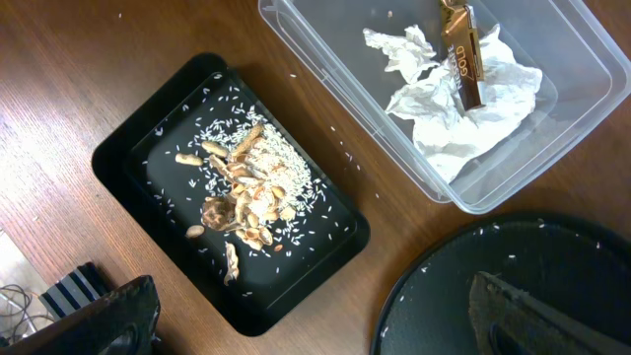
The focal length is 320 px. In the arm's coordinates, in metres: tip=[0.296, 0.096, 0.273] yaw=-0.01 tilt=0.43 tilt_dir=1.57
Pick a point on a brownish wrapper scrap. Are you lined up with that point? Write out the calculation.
Brownish wrapper scrap: pixel (460, 38)
Where the gripper would land: (316, 202)
Gap right in the image: about 0.149 m
Gap up in the image: about 0.176 m
Image right, in the arm's axes = (cos(yaw), sin(yaw)) = (cos(-0.01), sin(-0.01)) = (1.000, -0.010)
Image up, in the arm's axes = (-sin(yaw), cos(yaw)) = (0.010, 1.000)
Move = gap right * image right + gap up * image up = 0.149 * (1.000, -0.010) + 0.176 * (0.010, 1.000) = (0.151, 0.175) m
Goal = tip + move = (0.296, 0.096) + (0.151, 0.175) = (0.447, 0.271) m
Length of the move = sqrt(0.151^2 + 0.175^2) = 0.231 m
Lined up (within 0.02 m)? 0.231 >= 0.02, so no
